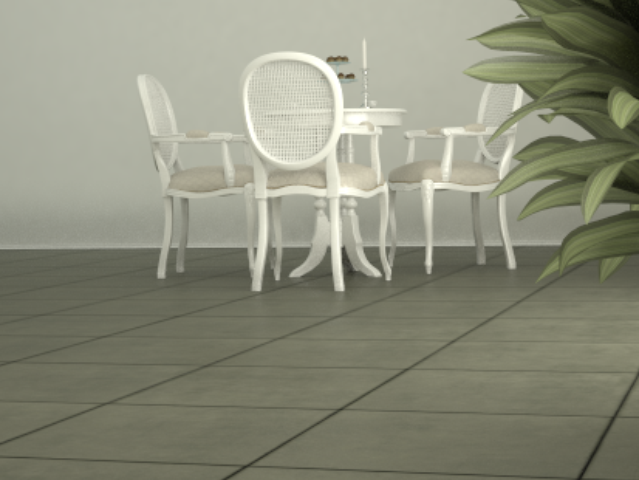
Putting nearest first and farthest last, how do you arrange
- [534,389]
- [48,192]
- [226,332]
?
1. [534,389]
2. [226,332]
3. [48,192]

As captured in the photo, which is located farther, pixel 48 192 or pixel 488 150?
pixel 48 192

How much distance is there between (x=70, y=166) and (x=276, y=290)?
420 centimetres

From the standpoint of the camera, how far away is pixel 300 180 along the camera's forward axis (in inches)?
242

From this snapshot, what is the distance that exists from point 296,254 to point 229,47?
69.7 inches

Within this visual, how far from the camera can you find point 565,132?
8.88m

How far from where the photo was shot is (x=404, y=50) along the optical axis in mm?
9190

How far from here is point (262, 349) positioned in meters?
4.23

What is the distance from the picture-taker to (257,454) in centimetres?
270

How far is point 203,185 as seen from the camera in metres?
6.96

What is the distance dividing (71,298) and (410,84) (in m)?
3.75

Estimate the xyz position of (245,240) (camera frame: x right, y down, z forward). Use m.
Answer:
(-0.52, 0.00, 9.63)

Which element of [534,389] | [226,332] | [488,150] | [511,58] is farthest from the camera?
[488,150]

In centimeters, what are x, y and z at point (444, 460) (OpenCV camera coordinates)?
(23, 41, 259)

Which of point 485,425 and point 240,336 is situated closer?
point 485,425

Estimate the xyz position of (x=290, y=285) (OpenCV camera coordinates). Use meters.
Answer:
(-0.13, 0.21, 6.44)

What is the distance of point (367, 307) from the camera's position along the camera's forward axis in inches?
211

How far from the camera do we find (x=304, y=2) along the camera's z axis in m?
9.40

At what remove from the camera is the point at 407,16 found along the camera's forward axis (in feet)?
30.1

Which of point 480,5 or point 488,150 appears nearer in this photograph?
point 488,150

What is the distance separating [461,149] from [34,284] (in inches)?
131

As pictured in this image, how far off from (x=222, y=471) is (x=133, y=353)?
1.70m

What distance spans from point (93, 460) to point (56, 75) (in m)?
7.64
